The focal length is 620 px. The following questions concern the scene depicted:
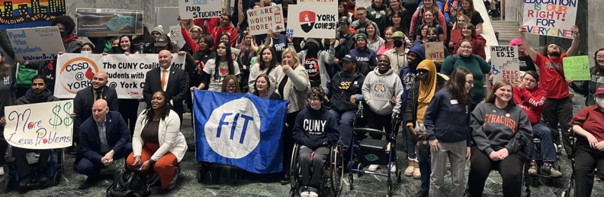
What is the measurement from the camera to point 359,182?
334 inches

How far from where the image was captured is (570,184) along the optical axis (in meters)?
7.32

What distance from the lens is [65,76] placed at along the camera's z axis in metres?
10.2

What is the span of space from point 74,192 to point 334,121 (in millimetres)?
3589

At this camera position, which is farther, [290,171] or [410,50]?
[410,50]

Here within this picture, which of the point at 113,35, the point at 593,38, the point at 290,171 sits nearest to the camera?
the point at 290,171

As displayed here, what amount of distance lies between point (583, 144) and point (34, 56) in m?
8.44

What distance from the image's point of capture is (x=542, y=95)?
8.61 meters

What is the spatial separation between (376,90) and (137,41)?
16.2 ft

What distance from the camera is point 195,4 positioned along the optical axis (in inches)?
464

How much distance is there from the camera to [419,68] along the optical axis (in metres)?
7.66

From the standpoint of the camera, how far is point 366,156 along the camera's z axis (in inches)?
320

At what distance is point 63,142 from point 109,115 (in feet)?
2.49

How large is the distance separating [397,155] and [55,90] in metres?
5.66

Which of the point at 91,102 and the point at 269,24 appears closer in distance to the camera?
the point at 91,102

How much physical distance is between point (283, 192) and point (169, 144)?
1.64 metres

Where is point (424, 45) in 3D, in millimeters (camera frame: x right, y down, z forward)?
(1923, -839, 9680)

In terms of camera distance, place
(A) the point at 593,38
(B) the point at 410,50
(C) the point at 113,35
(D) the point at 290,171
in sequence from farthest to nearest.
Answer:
(A) the point at 593,38, (C) the point at 113,35, (B) the point at 410,50, (D) the point at 290,171

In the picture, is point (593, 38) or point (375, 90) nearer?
point (375, 90)

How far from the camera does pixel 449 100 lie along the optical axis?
6.97 m

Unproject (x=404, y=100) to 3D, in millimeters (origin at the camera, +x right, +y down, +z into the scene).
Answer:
(1424, 21, 8516)

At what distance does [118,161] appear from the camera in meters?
9.57

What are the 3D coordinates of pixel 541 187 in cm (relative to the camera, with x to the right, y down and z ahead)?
(320, 119, 822)
